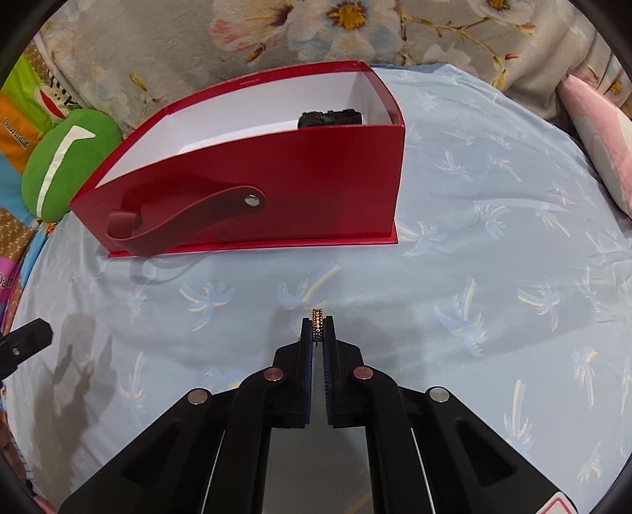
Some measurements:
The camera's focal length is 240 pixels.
Input: What is the Euclidean distance between the spot at pixel (380, 269) and the spot at pixel (178, 367) (cm)? Leave out the unit.
Output: 15.8
Input: Is it the case that the spot at pixel (346, 400) lies farther from the camera than the spot at pixel (484, 413)? Reply YES or NO.
Output: NO
Input: How much distance separates the camera from the spot at pixel (178, 367) (cm)? Leave out the unit.
Output: 13.9
Input: the spot at pixel (204, 157) further from lens than the spot at pixel (481, 218)
Reply YES or NO.
Output: NO
Input: Straight-line distance, the spot at pixel (212, 235) to the spot at pixel (484, 413) (cm)? Leave out the unit.
Output: 23.2
Input: Compute the depth of the spot at pixel (212, 235) in camera coordinates. I need it in cm. Leave out the unit.
Output: 18.7
Input: If you measured straight from the spot at pixel (346, 400) to the spot at pixel (481, 218) with a ruler, what would you get (cm)? Leave out the unit.
Output: 19.4
